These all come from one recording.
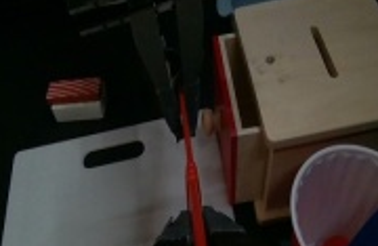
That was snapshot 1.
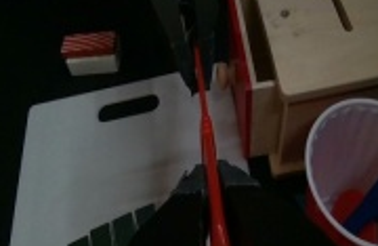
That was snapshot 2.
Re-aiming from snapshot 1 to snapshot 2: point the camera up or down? Down.
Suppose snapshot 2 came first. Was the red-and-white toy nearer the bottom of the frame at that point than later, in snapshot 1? No.
